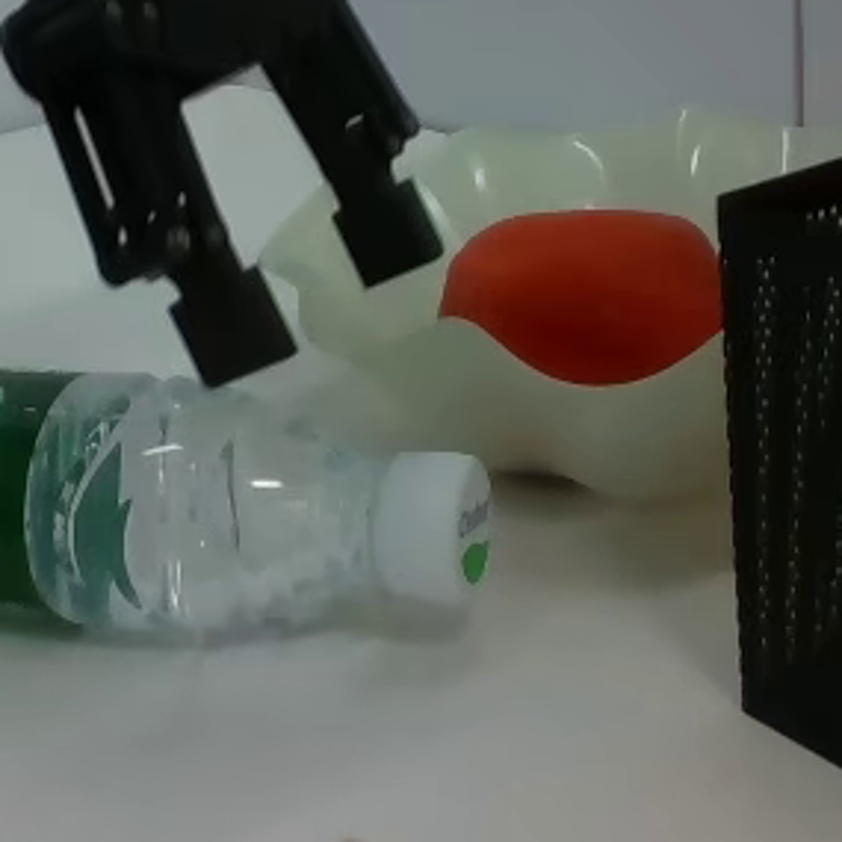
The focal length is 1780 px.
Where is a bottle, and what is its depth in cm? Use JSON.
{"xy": [96, 503], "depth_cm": 40.0}
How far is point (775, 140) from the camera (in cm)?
57.2
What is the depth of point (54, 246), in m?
0.737
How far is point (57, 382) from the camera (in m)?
0.426
